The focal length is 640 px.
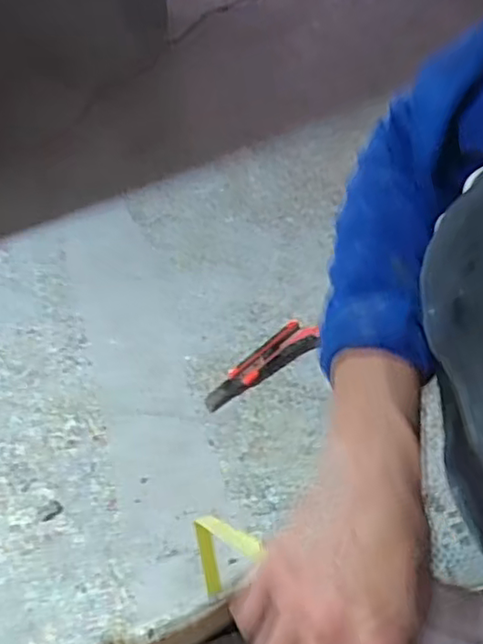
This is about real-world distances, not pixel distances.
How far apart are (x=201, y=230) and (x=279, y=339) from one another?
27.4 centimetres

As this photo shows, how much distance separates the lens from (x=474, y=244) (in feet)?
0.890

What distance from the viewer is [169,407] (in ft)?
2.415

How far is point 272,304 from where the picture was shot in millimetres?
859

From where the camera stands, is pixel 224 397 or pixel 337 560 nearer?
pixel 337 560

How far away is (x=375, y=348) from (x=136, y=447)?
15.86 inches

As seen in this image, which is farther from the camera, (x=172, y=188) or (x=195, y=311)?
(x=172, y=188)

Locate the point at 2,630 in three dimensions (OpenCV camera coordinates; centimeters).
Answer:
(-20.4, 26.3, 53.5)

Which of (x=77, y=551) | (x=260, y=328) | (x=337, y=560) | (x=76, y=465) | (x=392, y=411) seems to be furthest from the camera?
(x=260, y=328)

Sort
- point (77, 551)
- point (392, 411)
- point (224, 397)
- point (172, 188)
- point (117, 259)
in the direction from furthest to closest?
point (172, 188), point (117, 259), point (224, 397), point (77, 551), point (392, 411)

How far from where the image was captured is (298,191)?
3.584 feet

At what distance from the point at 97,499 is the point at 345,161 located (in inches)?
30.99

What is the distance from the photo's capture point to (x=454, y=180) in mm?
354

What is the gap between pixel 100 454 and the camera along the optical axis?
0.675 meters

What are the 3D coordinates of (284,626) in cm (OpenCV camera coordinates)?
(2.1, 15.0, 30.6)

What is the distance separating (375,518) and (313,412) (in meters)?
0.424

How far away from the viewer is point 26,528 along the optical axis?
1.997ft

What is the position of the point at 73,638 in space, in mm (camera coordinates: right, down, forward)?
(-144, 270, 534)

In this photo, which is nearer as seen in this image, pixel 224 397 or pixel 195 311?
pixel 224 397

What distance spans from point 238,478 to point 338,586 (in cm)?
37.5

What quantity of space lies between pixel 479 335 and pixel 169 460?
46.0 centimetres

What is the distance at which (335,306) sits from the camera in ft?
1.238

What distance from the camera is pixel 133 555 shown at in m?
0.592
